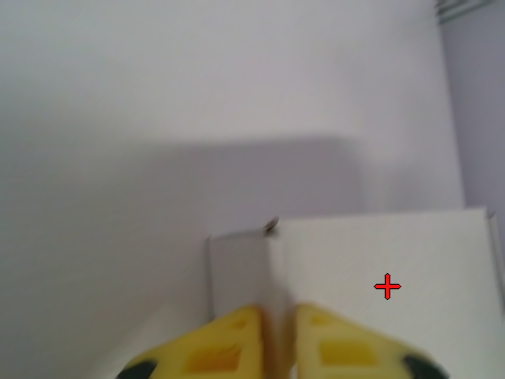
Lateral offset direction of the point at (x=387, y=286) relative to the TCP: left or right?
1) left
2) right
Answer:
2) right
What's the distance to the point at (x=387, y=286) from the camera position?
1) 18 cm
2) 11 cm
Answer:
2) 11 cm
